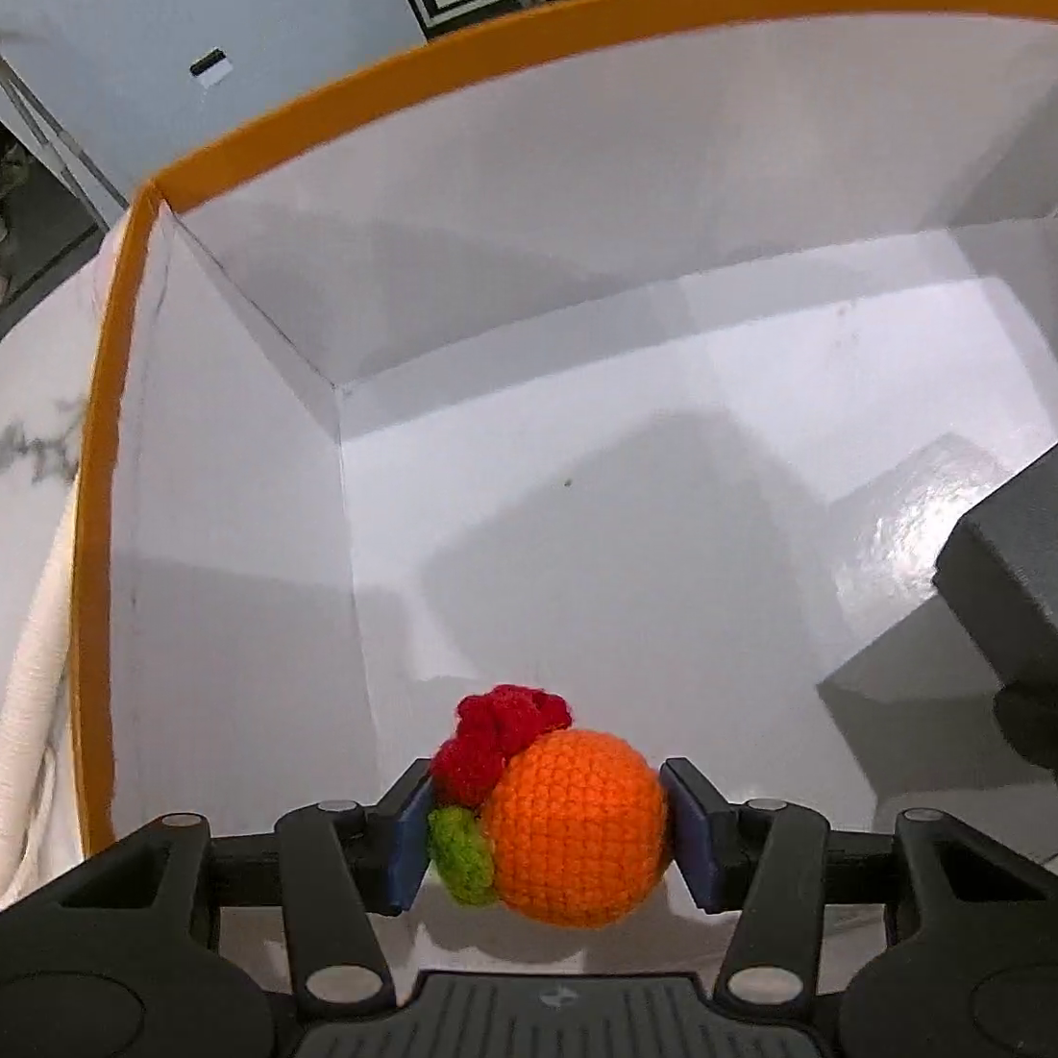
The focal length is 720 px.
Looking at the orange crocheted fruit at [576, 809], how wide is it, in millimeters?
The orange crocheted fruit at [576, 809]: about 31 mm.
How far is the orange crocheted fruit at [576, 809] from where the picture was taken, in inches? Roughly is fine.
Looks like 5 in.
